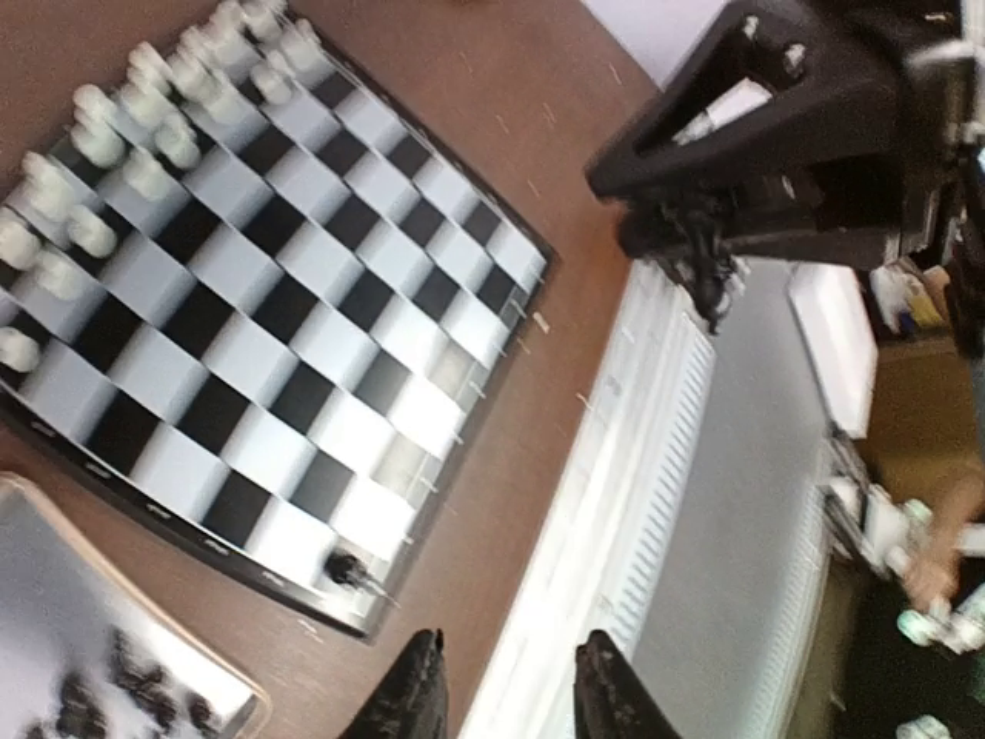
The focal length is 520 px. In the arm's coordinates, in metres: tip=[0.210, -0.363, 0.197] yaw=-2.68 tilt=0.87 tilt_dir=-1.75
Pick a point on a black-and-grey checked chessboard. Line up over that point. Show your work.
Black-and-grey checked chessboard: pixel (265, 376)
Going straight down, the gripper lands at: (308, 559)
Offset right in the picture ≈ -0.027 m
Offset up in the picture ≈ 0.086 m
Picture right, in the arm's axes = (cos(yaw), sin(yaw)) = (cos(-2.68), sin(-2.68)) = (-0.895, -0.445)
Picture up, in the arm's axes = (-sin(yaw), cos(yaw)) = (0.445, -0.895)
Move = offset right * picture right + offset up * picture up = -0.027 * (-0.895, -0.445) + 0.086 * (0.445, -0.895) = (0.062, -0.065) m
Target = tip + move = (0.210, -0.363) + (0.062, -0.065) = (0.272, -0.428) m
Length of the move = sqrt(0.062^2 + (-0.065)^2) = 0.090 m
Lined up before moving (within 0.02 m)? 0.090 >= 0.02, so no
